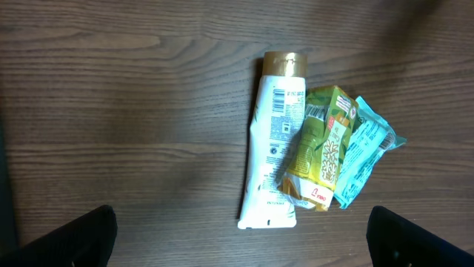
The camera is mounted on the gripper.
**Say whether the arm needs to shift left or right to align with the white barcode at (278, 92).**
right

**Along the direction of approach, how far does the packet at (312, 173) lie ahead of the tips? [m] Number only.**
0.131

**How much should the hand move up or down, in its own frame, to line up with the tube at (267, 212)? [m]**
0.137 down

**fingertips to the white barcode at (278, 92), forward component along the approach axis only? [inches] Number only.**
7.1

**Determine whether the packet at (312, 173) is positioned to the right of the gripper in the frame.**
Yes

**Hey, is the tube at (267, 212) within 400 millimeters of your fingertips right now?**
Yes

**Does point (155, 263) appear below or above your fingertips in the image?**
Below

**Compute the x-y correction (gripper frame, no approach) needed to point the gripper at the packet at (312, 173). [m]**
0.076 right; 0.071 down

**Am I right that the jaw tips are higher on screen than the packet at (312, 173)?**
No

